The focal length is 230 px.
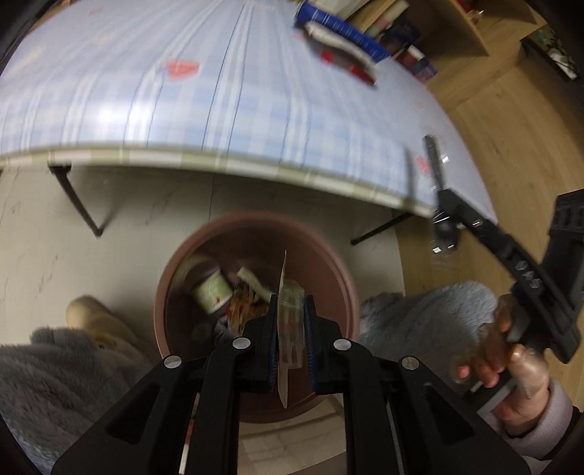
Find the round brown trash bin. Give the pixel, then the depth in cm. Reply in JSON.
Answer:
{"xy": [175, 292], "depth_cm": 22.6}

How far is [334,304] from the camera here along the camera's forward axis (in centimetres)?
32.8

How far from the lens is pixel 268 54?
0.15 m

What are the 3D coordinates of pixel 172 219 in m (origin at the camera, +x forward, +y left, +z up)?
(0.539, 0.313, 0.064)

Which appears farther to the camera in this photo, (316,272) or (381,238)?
(381,238)

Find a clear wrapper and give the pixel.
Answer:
[288,318]

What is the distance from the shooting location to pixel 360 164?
16.3cm

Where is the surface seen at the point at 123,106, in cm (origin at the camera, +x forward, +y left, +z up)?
(8.5, 9.7, 7.9)

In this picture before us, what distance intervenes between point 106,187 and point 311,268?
0.60 meters

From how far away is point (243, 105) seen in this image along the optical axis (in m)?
0.12

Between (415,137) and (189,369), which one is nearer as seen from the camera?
(189,369)

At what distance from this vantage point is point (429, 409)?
0.04 meters

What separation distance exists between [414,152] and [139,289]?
0.60 m

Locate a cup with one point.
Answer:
(212, 292)

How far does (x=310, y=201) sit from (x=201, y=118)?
2.222 ft

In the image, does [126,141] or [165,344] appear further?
[165,344]

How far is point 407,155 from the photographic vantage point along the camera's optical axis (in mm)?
198

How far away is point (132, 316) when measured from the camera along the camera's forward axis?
16.62 inches

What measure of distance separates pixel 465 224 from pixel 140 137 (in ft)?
0.74

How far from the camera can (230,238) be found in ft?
0.92
